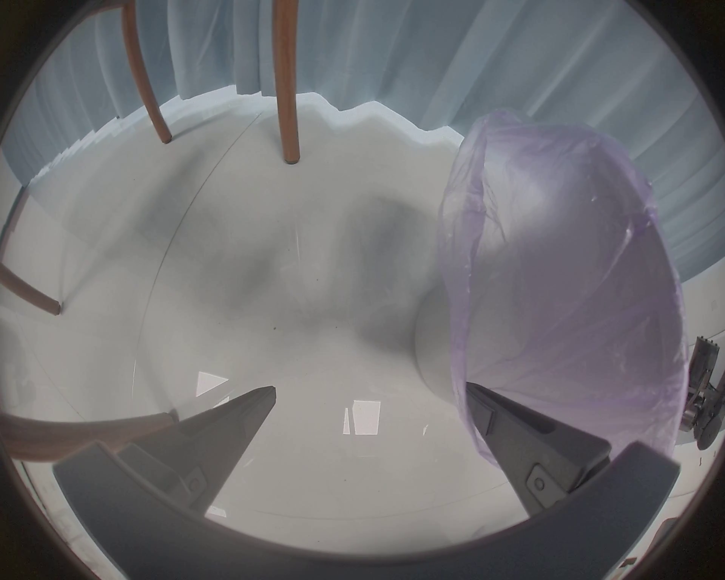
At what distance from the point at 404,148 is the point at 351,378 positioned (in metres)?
0.447

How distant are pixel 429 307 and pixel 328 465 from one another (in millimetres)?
233

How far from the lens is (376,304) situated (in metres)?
0.246

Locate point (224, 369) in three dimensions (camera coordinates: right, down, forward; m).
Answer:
(-0.157, 0.090, 0.183)

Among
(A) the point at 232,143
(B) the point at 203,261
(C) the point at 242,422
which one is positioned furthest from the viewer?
(A) the point at 232,143

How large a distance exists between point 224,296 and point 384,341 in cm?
20.5

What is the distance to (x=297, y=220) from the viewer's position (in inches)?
10.17

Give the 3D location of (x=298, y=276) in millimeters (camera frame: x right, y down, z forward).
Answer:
(-79, -17, 235)

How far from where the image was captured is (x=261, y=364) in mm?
195

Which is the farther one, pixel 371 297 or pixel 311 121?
pixel 311 121

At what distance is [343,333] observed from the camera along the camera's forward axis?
8.90 inches

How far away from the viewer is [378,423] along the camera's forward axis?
0.200 m

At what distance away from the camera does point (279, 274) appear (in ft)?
0.757

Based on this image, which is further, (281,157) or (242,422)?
(281,157)

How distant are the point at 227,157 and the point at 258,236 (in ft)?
0.662

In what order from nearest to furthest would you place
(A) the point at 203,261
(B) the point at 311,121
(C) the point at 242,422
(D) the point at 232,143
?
(C) the point at 242,422
(A) the point at 203,261
(D) the point at 232,143
(B) the point at 311,121

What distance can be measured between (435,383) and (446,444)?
8.9 cm

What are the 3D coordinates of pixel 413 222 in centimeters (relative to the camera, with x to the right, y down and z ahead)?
(8.2, -10.8, 30.0)

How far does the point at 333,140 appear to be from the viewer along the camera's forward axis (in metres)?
0.327

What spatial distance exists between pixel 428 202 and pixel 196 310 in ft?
1.286

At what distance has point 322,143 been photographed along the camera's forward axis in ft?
1.042

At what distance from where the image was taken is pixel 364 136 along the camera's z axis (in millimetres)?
349

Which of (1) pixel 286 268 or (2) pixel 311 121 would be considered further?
(2) pixel 311 121
